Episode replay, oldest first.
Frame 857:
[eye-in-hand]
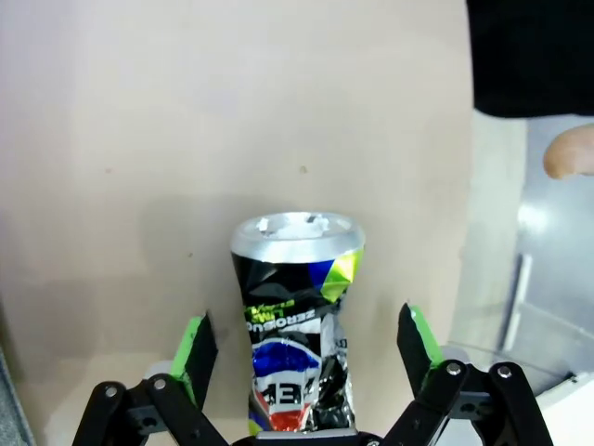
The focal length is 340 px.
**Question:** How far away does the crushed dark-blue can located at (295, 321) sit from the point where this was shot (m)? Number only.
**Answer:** 0.113

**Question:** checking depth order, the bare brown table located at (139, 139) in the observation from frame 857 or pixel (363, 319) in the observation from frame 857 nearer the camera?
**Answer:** bare brown table located at (139, 139) in the observation from frame 857

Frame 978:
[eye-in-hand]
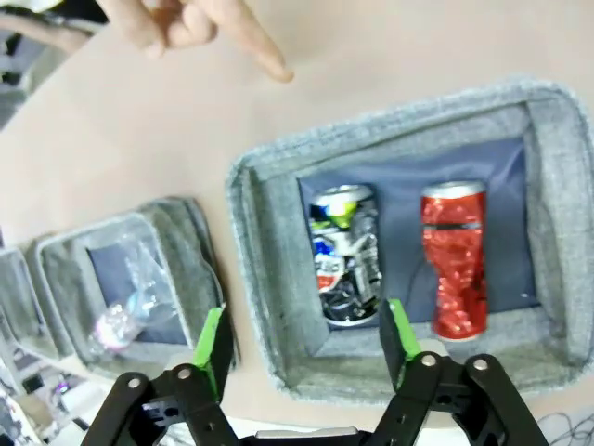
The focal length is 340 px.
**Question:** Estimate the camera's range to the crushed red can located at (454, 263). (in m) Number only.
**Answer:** 0.245

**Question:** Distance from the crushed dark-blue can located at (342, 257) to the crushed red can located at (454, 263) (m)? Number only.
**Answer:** 0.091

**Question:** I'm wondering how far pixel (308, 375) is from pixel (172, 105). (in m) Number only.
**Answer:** 0.331

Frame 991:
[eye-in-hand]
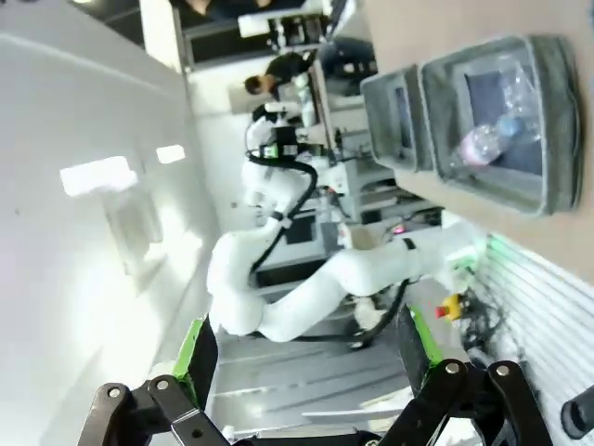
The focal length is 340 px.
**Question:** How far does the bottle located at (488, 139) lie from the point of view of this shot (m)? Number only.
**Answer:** 0.436

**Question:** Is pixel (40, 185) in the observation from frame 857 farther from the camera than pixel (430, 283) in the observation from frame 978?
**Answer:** no

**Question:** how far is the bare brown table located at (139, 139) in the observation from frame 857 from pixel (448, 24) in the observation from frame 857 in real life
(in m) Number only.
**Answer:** 0.174

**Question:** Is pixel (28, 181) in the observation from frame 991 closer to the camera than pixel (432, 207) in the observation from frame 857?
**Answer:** no

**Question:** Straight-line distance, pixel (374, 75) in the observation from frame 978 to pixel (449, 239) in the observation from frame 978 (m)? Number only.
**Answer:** 0.157

